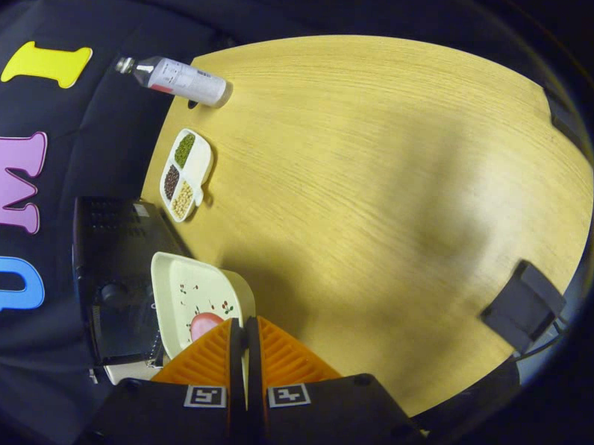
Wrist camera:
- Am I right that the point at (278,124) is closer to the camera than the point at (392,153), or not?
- No.
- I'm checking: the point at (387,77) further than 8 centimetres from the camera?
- Yes.
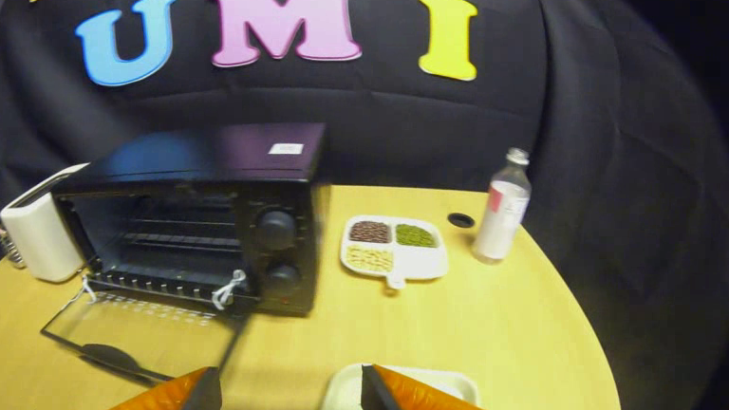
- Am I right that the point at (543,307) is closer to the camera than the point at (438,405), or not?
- No.
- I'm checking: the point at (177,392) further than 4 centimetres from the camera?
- Yes.
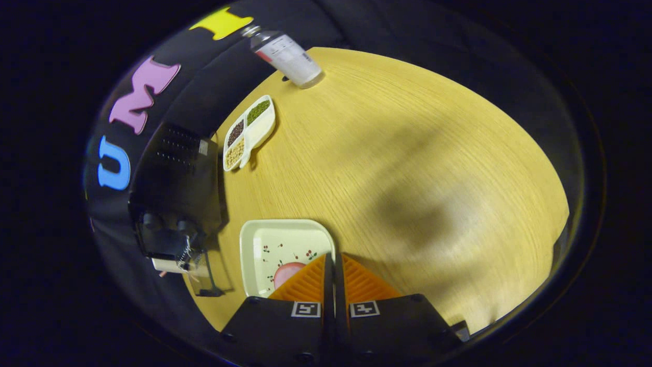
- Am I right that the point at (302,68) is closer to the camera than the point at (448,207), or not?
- No.
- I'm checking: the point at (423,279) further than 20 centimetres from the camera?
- No.
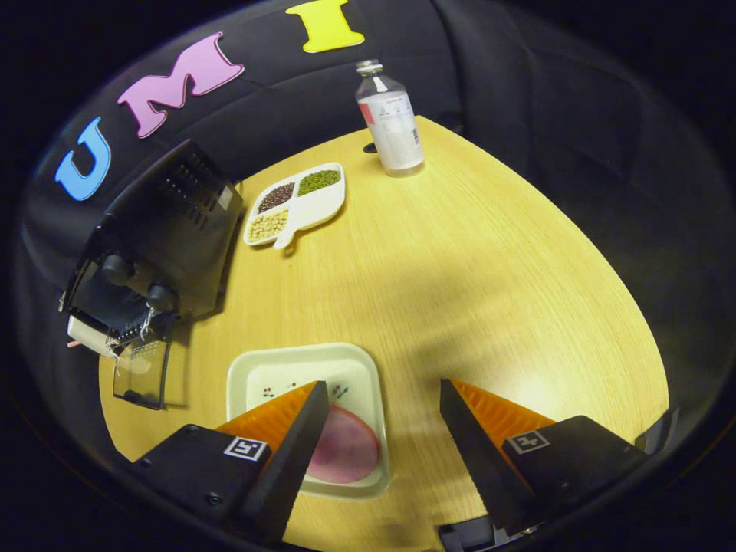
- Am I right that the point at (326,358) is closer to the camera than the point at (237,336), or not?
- Yes.
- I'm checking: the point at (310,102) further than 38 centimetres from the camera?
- Yes.
